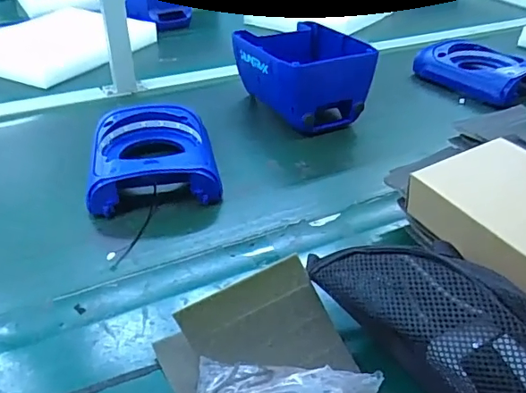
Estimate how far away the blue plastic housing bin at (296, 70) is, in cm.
86.2
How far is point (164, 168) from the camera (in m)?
0.69
